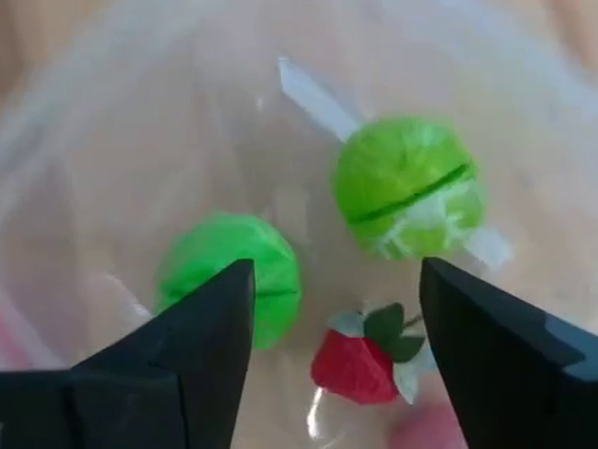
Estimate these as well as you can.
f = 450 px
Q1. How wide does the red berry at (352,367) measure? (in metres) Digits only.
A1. 0.028

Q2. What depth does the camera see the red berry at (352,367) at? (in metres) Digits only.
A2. 0.153

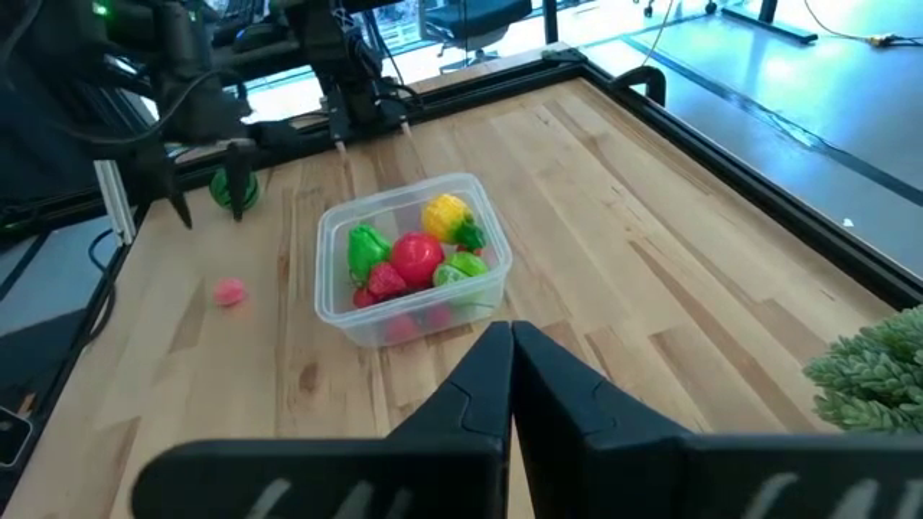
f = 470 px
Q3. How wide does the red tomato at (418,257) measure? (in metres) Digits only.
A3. 0.048

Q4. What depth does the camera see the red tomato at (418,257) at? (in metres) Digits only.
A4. 0.440

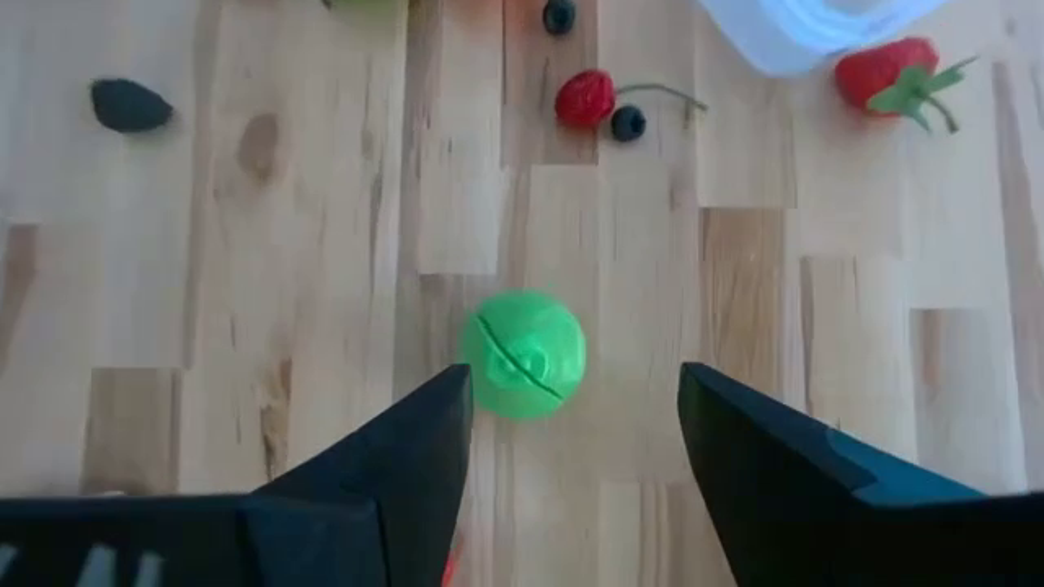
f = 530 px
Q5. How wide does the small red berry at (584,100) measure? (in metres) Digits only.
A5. 0.024

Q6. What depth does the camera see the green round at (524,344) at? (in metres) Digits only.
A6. 0.173

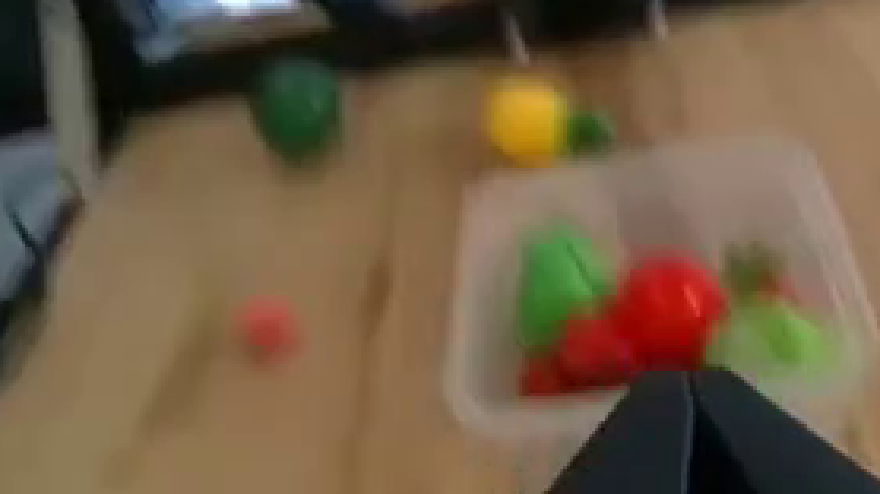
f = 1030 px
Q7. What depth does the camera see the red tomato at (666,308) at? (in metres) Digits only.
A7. 0.450

